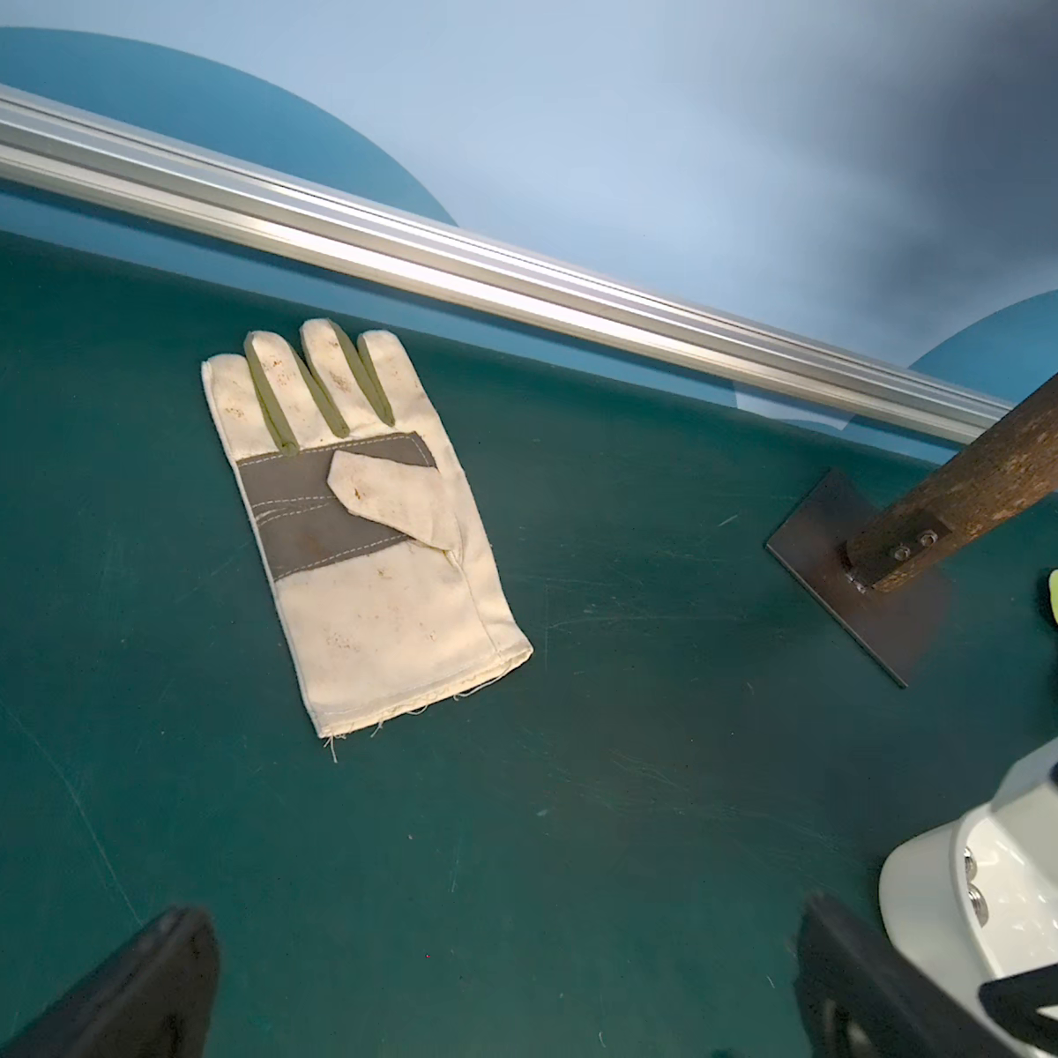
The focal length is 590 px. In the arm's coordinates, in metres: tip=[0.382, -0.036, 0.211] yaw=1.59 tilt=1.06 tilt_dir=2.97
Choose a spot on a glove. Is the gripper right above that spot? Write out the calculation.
Glove: pixel (359, 501)
Spot straight below the gripper: (358, 941)
Error right in the picture ≈ -0.028 m
Error up in the picture ≈ 0.205 m
Picture right, in the arm's axes = (cos(yaw), sin(yaw)) = (cos(1.59), sin(1.59)) = (-0.019, 1.000)
Picture up, in the arm's axes = (-sin(yaw), cos(yaw)) = (-1.000, -0.019)
Move = error right × picture right + error up × picture up = -0.028 × (-0.019, 1.000) + 0.205 × (-1.000, -0.019) = (-0.204, -0.032) m
New position = tip + move = (0.382, -0.036) + (-0.204, -0.032) = (0.178, -0.068) m
Distance to move = √((-0.204)² + (-0.032)²) = 0.206 m
Lined up (within 0.02 m)? 0.206 ≥ 0.02, so no
